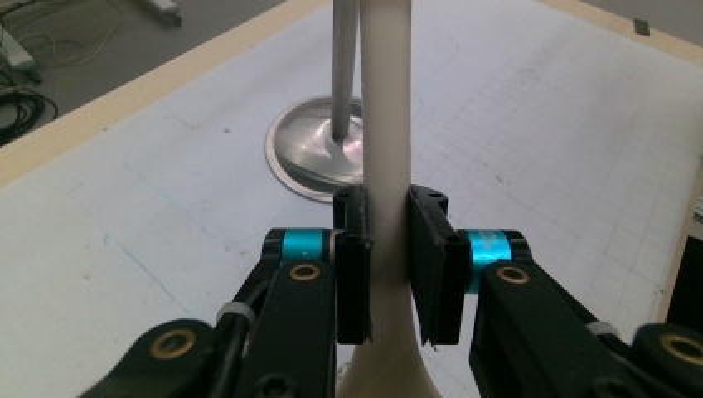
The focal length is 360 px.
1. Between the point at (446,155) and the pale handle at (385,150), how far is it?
I get 30.5 centimeters.
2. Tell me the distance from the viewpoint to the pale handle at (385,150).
Looks like 8.7 centimeters.
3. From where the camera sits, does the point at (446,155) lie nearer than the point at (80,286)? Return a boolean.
False
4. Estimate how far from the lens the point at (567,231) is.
Close to 33.1 centimeters.
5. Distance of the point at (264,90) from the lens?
Roughly 41.5 centimeters.
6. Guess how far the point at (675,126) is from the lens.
About 43.2 centimeters.
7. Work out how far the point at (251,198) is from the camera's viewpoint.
Estimated at 32.9 centimeters.
